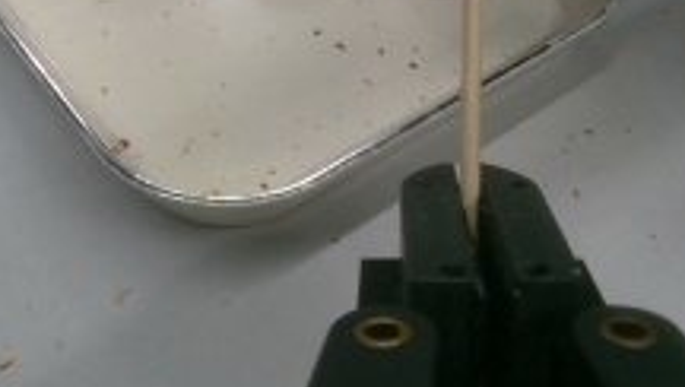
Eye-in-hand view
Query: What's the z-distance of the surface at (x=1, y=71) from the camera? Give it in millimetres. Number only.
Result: 169
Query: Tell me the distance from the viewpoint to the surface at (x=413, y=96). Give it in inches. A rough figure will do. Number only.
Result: 7
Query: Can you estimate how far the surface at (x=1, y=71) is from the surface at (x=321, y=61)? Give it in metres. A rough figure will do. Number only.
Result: 0.08
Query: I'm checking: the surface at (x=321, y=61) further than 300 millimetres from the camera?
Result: nope
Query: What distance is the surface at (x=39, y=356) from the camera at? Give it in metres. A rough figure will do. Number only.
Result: 0.13
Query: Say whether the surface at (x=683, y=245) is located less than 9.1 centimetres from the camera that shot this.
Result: nope
